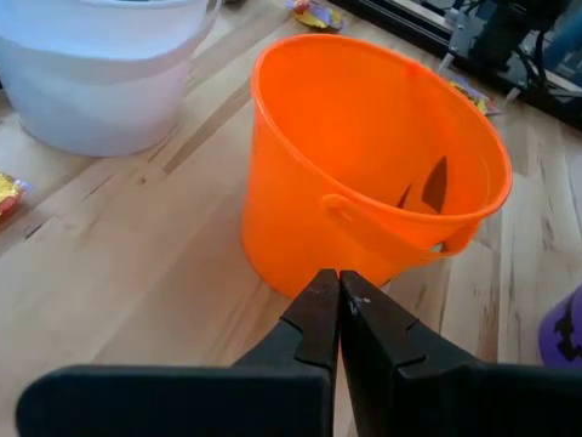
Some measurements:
Input: In the actual world, the spot at (501, 199) is how far from the spot at (108, 331)?
(a) 79.1 cm
(b) 20.8 cm
(c) 10.7 cm
(d) 40.6 cm
Output: b
Input: camera to the spot at (274, 129) distance pls
(a) 29.4 cm
(b) 16.6 cm
Output: b
Input: Distance from the spot at (404, 325) to the spot at (483, 55)?
(a) 32.9 cm
(b) 109.9 cm
(c) 60.2 cm
Output: c
Input: For the spot at (483, 55) and the spot at (108, 331), which is farther from the camera?
(a) the spot at (108, 331)
(b) the spot at (483, 55)
Output: b
Input: Depth to the spot at (404, 325), please.
(a) 7.1 cm
(b) 4.1 cm
(c) 12.5 cm
(d) 2.3 cm
Output: a
